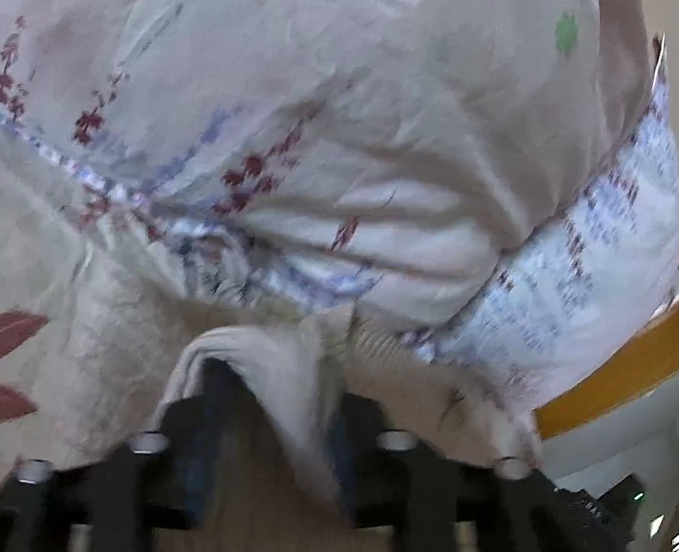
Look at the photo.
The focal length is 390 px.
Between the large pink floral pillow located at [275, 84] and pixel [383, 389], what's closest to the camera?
Of pixel [383, 389] and the large pink floral pillow located at [275, 84], the one nearer the lens is the large pink floral pillow located at [275, 84].
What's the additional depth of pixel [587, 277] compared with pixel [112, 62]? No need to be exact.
Subtracting the depth of pixel [112, 62] from that of pixel [587, 277] gives 10 in.
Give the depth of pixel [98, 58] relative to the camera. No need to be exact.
From the viewpoint of this photo, pixel [98, 58] is 4 in away.
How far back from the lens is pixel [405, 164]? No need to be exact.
From the viewpoint of this photo, pixel [405, 164] is 6 in away.
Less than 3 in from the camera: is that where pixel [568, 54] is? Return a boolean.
false
